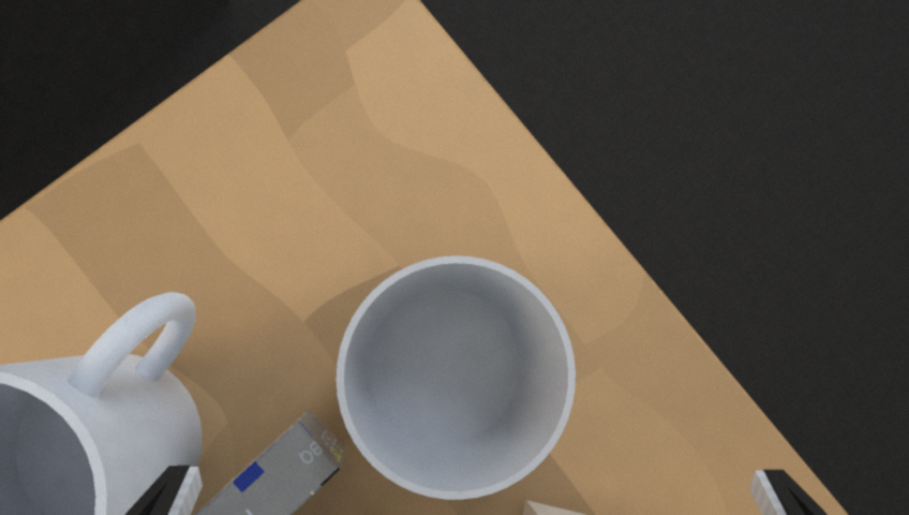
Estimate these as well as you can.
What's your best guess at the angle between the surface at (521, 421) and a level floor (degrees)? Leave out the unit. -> 81
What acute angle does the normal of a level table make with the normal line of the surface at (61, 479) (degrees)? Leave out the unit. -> 0
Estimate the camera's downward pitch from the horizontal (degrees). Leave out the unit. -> 82
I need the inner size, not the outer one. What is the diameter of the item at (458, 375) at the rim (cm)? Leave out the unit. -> 8
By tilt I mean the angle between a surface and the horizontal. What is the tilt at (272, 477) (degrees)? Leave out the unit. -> 0
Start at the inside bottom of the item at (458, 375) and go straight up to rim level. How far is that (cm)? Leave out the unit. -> 6
